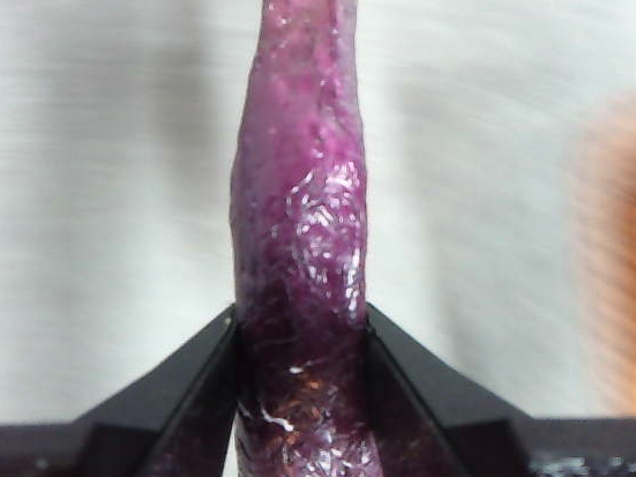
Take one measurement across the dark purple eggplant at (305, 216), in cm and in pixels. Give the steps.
Actual span ≈ 2.9 cm
Edges: (231, 220), (365, 213)
Span in pixels = sqrt((365 - 231)^2 + (220 - 213)^2) = 134 px
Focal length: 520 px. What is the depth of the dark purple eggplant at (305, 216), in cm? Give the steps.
Depth = focal length * actual span / span in pixels = 520 * 2.9 / 134 = 11.3 cm
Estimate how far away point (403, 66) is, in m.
0.44
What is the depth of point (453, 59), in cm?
46.5
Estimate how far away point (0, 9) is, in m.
0.34
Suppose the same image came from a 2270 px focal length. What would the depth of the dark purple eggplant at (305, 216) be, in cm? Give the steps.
Depth = focal length * actual span / span in pixels = 2270 * 2.9 / 134 = 49.1 cm
